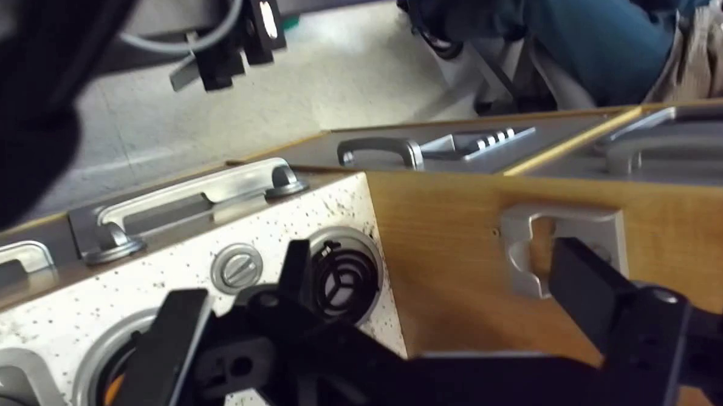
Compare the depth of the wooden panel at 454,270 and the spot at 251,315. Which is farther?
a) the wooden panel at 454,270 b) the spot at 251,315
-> a) the wooden panel at 454,270
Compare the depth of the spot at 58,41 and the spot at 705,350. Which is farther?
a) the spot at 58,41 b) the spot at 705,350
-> a) the spot at 58,41
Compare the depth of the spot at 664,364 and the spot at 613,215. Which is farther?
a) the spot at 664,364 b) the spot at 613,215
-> b) the spot at 613,215
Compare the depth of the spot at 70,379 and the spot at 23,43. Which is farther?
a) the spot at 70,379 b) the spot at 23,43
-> a) the spot at 70,379
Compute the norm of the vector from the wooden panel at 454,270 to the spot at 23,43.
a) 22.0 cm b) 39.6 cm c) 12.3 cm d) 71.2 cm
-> b) 39.6 cm
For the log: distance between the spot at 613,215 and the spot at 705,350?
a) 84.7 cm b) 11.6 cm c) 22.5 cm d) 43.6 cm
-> c) 22.5 cm
